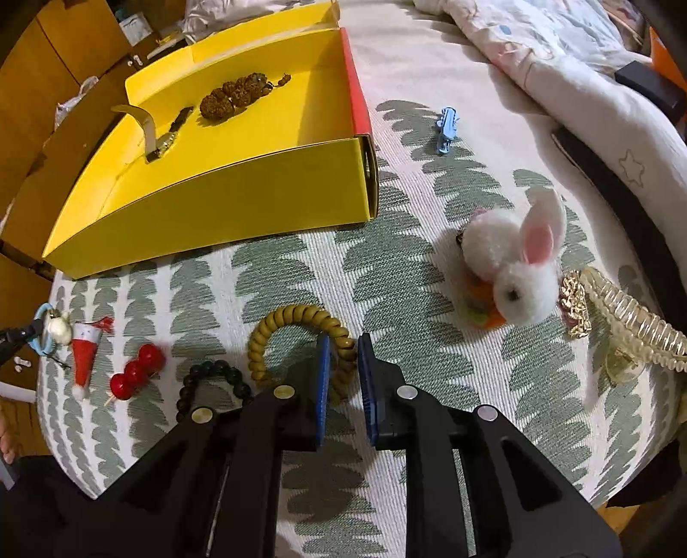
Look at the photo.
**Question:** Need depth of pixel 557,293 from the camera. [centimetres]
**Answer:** 8.3 cm

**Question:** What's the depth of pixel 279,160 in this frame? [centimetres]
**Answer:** 9.8 cm

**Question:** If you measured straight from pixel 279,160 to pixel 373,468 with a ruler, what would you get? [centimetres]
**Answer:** 14.7 cm

